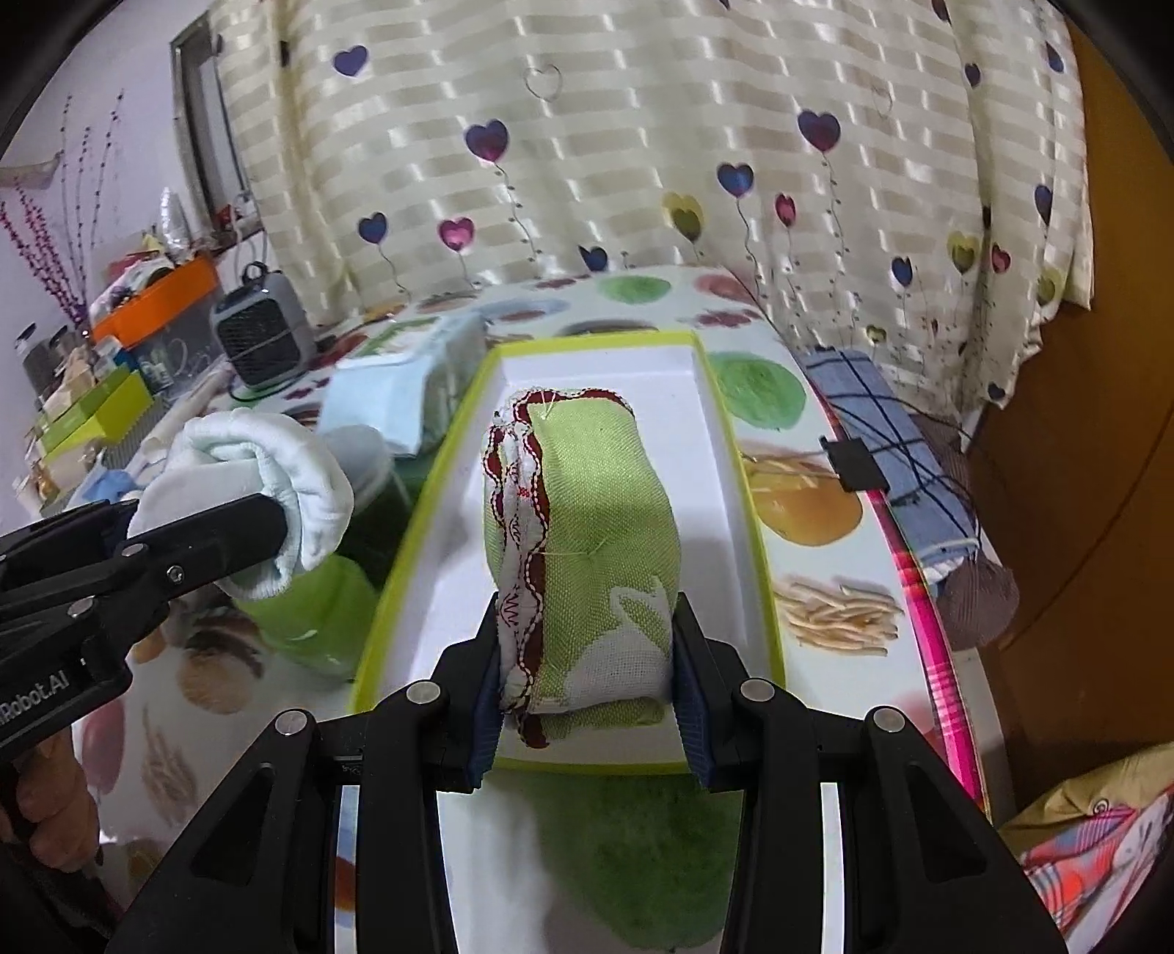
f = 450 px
**Is the green towel at (585, 568) thinner than 2.9 cm in width?**
No

**Depth from the camera, the green towel at (585, 568) as reference: is the tray at (438, 591) farther or closer?**
Farther

